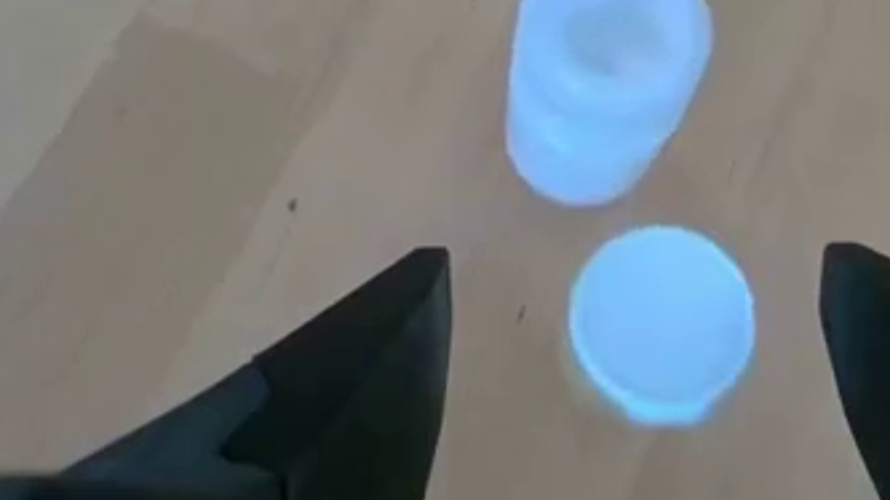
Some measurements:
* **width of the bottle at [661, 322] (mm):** 26
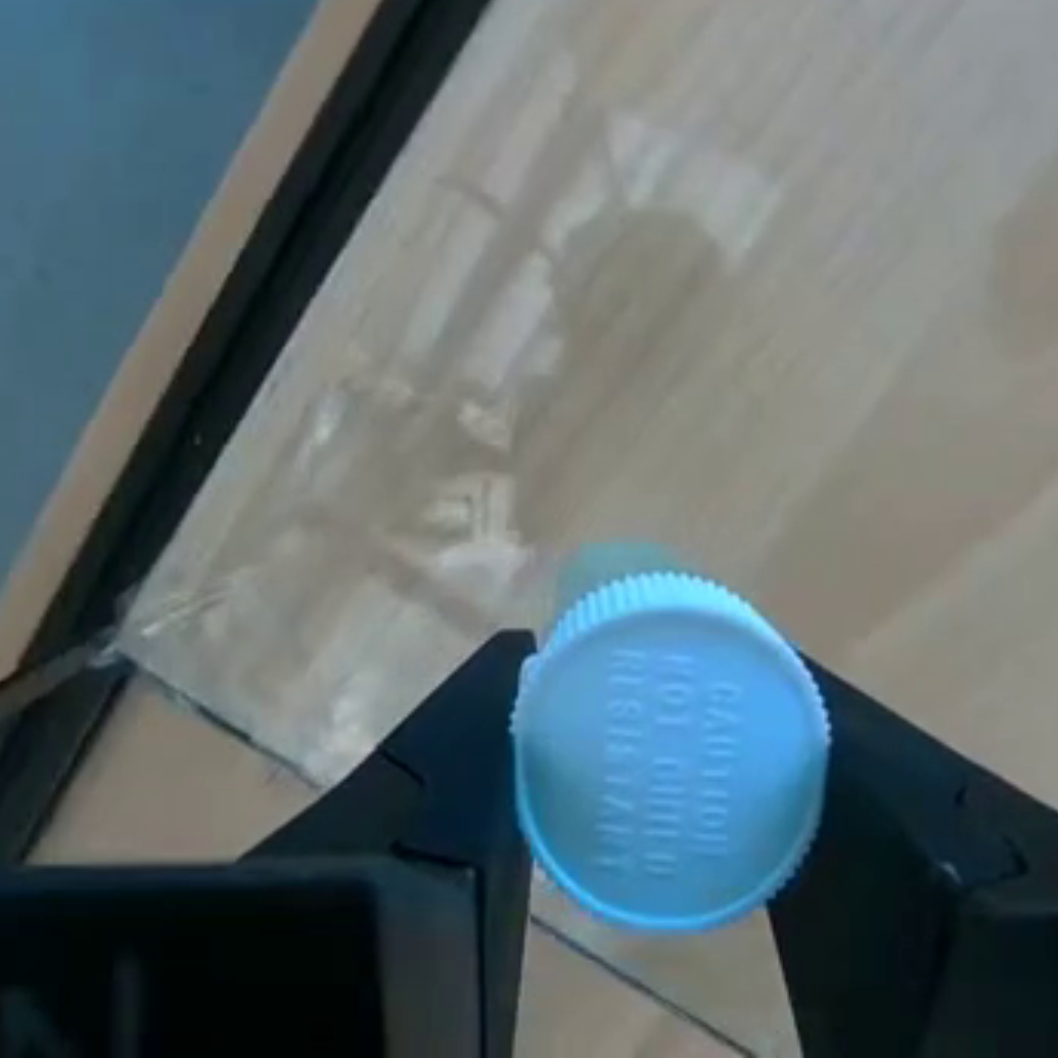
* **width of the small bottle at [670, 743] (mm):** 26
